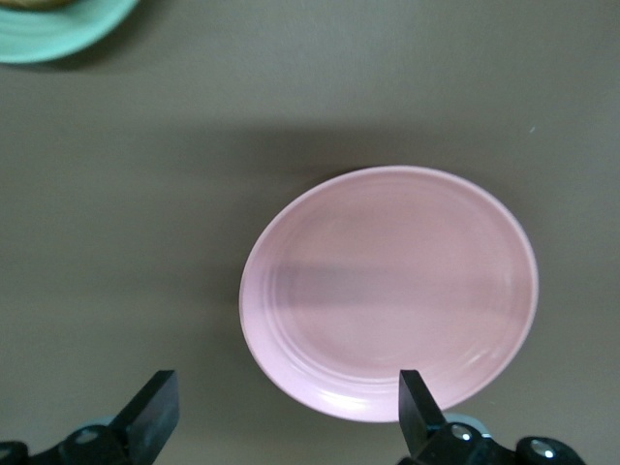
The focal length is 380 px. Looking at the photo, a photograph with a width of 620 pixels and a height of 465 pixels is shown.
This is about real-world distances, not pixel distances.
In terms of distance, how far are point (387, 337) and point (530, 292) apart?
10.5cm

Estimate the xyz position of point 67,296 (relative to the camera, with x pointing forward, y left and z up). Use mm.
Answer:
(283, 187, -46)

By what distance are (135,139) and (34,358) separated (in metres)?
0.210

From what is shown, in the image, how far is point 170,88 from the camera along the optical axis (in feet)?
0.746

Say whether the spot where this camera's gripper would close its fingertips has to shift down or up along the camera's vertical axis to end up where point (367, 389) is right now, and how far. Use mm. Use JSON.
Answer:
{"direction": "down", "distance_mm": 60}

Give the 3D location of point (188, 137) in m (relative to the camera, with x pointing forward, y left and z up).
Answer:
(0.238, 0.079, 0.063)

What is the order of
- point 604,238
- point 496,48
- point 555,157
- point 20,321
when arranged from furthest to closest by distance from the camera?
1. point 20,321
2. point 604,238
3. point 555,157
4. point 496,48

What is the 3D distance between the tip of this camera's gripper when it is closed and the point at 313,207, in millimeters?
111

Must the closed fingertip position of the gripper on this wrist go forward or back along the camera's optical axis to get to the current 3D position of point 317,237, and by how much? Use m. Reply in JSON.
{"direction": "forward", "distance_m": 0.094}

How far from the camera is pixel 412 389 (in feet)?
0.429

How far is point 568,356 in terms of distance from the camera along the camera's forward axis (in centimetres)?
29.8

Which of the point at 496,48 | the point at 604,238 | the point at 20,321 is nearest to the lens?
the point at 496,48

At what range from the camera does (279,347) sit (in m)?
0.281

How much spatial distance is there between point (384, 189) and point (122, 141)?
0.559 feet

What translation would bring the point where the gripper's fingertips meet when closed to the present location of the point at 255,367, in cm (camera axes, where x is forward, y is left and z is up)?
(14.2, 3.7, -4.5)

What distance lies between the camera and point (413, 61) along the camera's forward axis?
0.221 metres

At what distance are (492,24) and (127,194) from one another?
0.819 feet

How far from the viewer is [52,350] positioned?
0.301 metres

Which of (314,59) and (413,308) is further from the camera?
(413,308)

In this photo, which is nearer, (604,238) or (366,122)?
(366,122)

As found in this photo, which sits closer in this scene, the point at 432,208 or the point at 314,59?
the point at 314,59

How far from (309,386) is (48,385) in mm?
223

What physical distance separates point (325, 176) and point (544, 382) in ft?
0.824

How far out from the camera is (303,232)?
252 millimetres

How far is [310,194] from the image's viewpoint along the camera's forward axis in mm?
228

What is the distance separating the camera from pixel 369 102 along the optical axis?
0.229m

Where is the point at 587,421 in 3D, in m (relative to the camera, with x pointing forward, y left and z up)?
(0.322, -0.237, -0.160)
